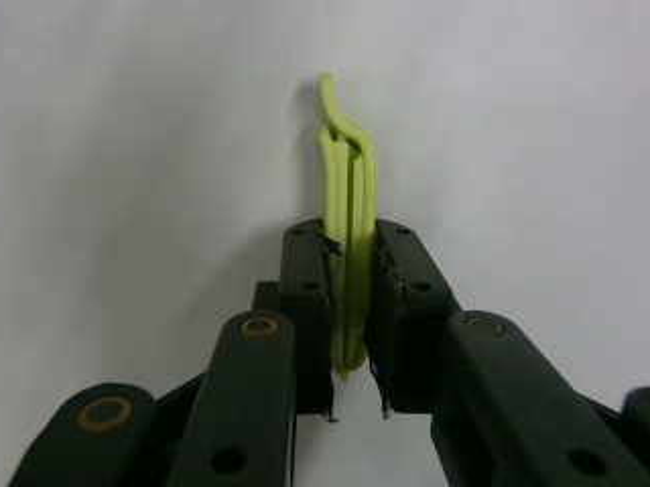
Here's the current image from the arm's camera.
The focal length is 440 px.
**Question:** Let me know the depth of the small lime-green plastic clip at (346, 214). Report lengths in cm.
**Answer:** 8.5 centimetres.

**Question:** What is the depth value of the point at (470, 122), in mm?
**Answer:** 103 millimetres.

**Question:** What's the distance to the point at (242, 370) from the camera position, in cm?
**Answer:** 6.1 centimetres.

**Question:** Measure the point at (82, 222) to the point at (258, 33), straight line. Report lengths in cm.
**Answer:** 6.0 centimetres.

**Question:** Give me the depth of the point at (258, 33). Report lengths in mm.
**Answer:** 96 millimetres.

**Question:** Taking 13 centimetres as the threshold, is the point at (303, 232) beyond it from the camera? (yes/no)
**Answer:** No.

